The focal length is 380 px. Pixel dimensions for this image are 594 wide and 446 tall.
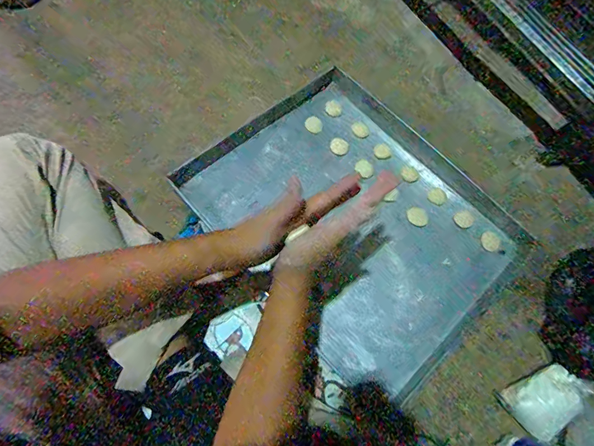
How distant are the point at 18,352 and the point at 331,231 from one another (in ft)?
1.577

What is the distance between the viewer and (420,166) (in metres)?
0.758

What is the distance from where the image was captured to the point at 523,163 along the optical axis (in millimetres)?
742

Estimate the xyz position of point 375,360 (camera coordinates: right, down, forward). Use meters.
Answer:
(0.127, 0.220, 0.616)

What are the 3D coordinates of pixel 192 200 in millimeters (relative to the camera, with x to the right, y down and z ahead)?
(-194, -41, 712)

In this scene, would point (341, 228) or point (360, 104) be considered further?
point (360, 104)

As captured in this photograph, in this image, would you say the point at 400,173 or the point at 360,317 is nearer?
the point at 360,317

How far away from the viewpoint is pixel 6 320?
40.9 centimetres

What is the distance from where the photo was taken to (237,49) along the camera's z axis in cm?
74.2

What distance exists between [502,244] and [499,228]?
1.22 inches

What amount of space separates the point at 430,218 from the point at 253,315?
363 mm

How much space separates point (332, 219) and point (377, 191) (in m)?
0.101

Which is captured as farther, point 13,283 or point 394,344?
point 394,344

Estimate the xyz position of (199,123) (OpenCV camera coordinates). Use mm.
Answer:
(-182, -184, 713)

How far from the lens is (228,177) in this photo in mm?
729

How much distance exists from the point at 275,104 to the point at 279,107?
0.041ft

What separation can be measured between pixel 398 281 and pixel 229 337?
297mm

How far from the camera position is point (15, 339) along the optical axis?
0.408 meters

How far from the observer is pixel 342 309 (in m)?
0.654

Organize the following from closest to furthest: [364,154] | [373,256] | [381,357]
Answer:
[381,357], [373,256], [364,154]

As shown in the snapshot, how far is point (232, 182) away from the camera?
2.408ft

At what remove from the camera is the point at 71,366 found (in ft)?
1.429

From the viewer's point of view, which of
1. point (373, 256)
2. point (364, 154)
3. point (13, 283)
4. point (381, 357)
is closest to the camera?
point (13, 283)
